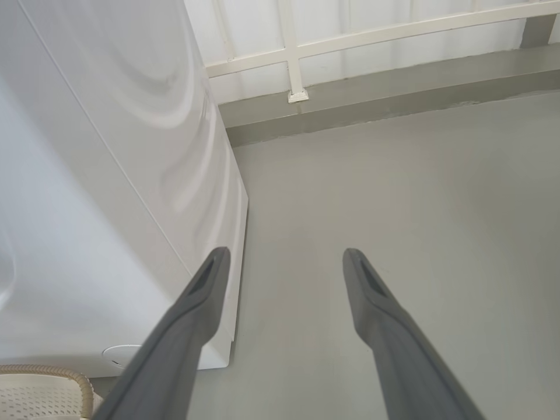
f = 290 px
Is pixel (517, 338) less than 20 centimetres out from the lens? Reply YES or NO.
NO.
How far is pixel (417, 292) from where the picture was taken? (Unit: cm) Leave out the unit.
49.7
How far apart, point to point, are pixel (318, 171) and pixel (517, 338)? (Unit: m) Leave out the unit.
0.594
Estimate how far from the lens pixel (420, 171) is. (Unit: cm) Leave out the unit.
75.9
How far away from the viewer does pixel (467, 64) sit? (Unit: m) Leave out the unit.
1.076
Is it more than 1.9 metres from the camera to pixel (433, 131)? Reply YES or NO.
NO.
